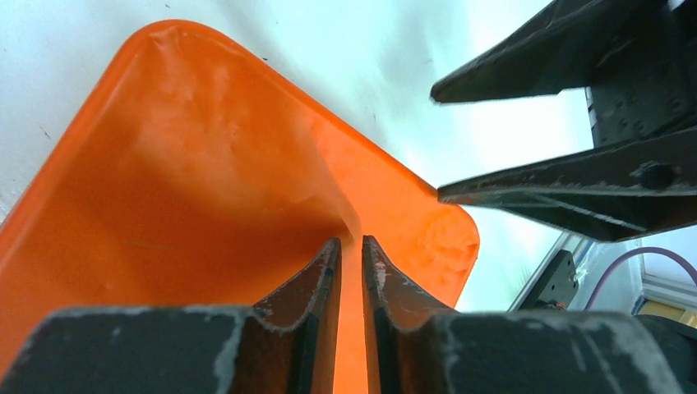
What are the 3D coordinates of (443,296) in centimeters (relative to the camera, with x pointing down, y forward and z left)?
(5.2, 18.8, -4.7)

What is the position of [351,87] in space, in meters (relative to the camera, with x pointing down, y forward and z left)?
(-0.066, 0.213, 0.002)

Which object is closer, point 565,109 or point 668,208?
point 668,208

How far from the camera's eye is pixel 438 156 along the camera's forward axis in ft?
0.871

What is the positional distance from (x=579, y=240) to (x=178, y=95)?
18.03 inches

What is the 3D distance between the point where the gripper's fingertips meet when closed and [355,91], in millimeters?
106

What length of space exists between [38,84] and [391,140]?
0.178 meters

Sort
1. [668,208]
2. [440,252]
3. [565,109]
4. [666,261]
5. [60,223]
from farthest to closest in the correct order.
[666,261] → [565,109] → [440,252] → [668,208] → [60,223]

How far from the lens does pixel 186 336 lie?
3.3cm

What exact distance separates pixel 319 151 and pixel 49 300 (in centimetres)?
9.1

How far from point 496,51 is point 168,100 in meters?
0.128

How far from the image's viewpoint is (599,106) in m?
0.168

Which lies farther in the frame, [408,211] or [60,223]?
[408,211]

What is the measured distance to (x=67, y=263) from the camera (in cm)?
9.6

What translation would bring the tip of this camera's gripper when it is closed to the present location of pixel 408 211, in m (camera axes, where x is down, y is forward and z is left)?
(-0.013, 0.015, -0.027)

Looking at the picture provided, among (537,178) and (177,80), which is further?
(537,178)

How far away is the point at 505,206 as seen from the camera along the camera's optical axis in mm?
155

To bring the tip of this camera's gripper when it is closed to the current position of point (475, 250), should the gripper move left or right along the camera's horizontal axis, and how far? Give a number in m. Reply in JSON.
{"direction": "right", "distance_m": 0.069}

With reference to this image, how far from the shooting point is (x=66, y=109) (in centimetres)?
13.8

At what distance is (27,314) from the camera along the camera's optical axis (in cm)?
9.3

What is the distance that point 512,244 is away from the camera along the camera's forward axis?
0.341 metres

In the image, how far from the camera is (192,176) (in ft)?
0.368

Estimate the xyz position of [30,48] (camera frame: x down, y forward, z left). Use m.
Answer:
(-0.055, 0.130, 0.120)

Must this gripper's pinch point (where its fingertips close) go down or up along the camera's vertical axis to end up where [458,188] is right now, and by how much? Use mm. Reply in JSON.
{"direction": "up", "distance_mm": 23}

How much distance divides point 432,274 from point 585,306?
391 millimetres

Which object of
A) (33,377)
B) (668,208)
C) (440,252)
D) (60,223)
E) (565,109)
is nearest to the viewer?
(33,377)

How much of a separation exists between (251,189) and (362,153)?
4.7 centimetres
